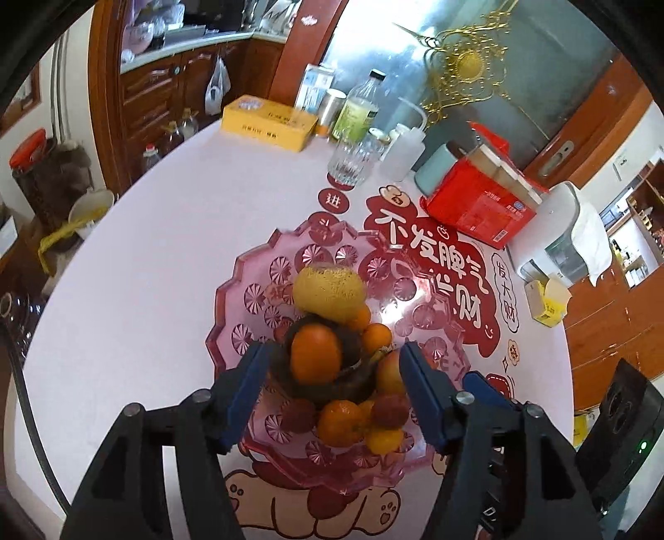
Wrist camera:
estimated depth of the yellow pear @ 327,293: 0.228 m
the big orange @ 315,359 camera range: 0.202 m
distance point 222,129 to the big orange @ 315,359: 0.482 m
